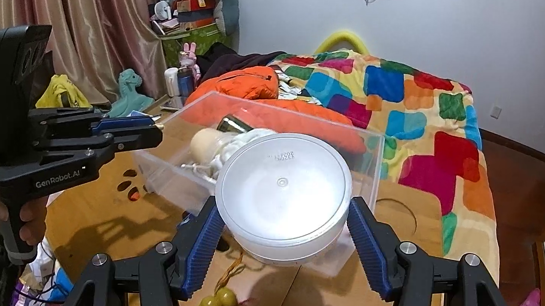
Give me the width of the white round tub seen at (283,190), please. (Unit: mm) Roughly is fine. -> I'd put it at 59 mm.
